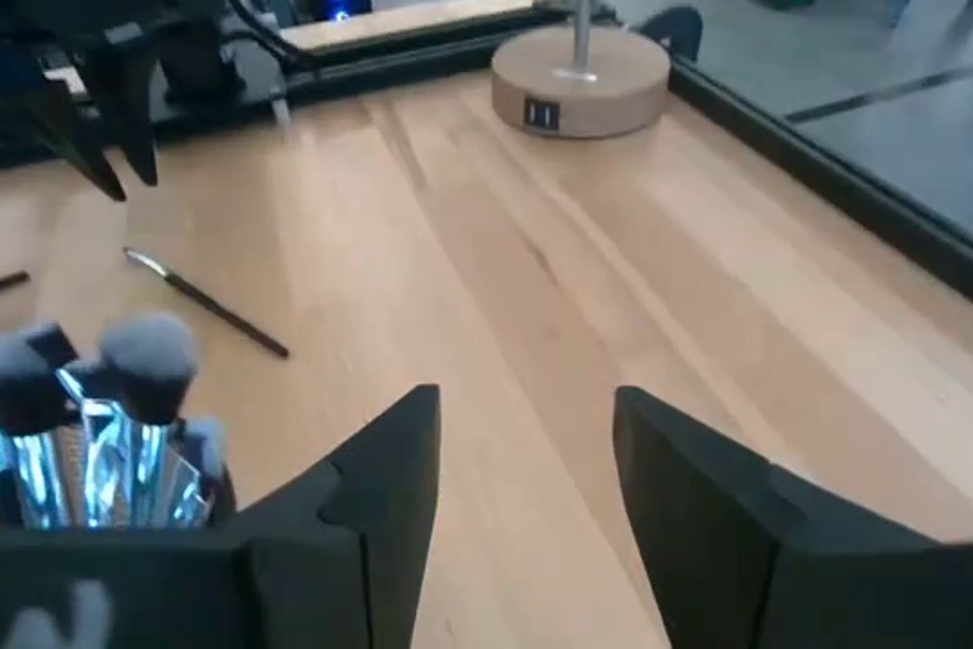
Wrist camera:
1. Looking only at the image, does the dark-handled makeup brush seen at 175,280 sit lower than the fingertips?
no
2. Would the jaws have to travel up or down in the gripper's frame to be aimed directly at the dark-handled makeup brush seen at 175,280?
down
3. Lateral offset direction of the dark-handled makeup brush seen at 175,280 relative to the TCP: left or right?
left
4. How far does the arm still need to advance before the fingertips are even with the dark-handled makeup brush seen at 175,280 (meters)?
0.23
